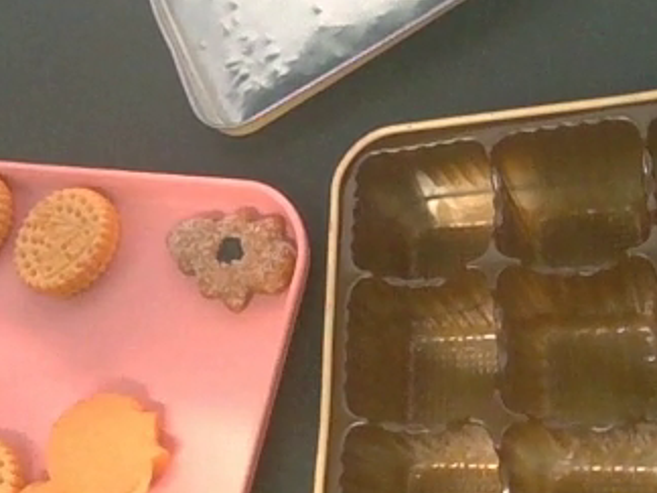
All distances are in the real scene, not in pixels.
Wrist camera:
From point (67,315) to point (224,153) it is 9.2 centimetres.
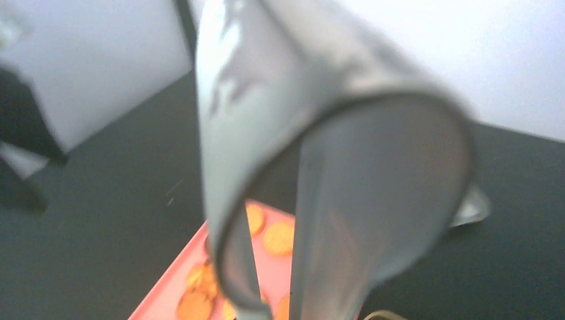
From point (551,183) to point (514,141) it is 9.3 centimetres.
